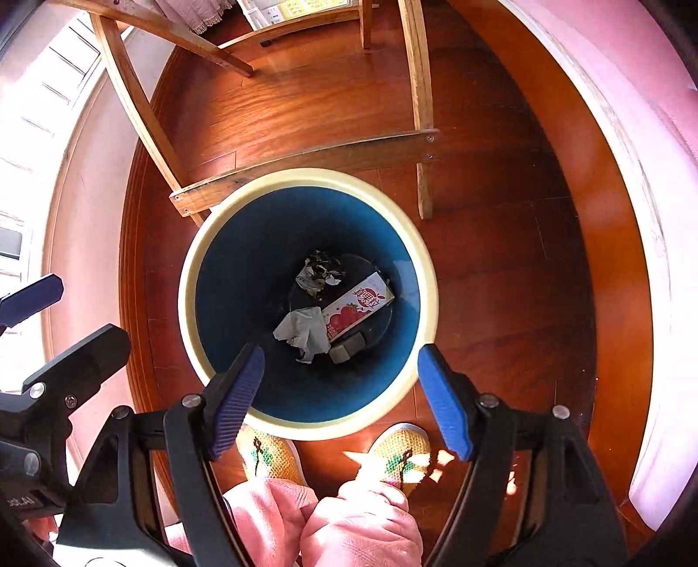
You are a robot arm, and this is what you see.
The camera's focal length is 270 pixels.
what depth is the surface at x=562, y=228 at
(Unit: cm) Digits only.
42.2
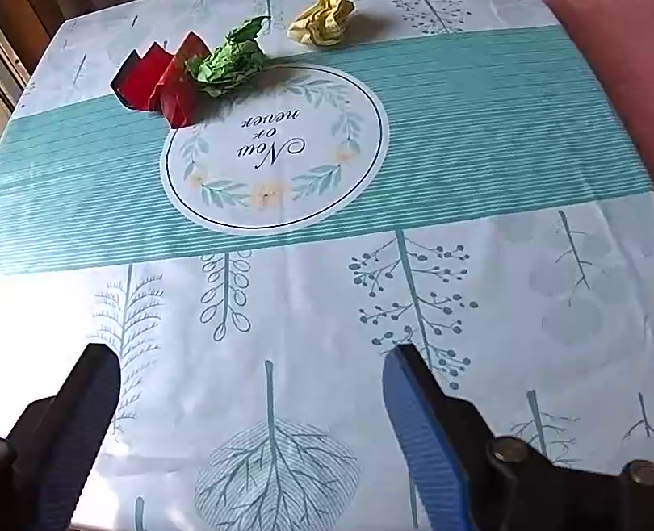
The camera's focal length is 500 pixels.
what depth is the surface at x=263, y=138 at
(Unit: cm) Digits only.
44.1
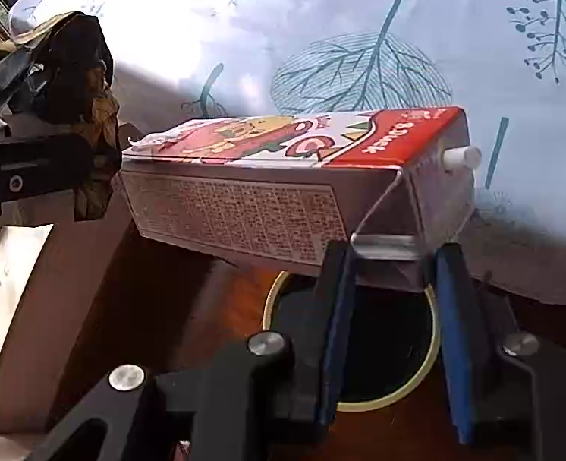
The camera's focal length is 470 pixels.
what depth is the surface at x=144, y=392 at
(Unit: cm) Digits only.
7.6
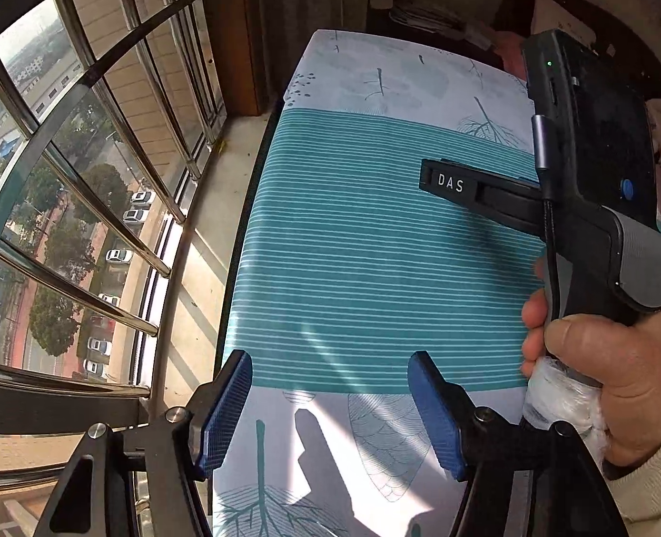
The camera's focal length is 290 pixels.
what depth is the surface at x=382, y=293 at
(Unit: cm) Digits only.
21.6
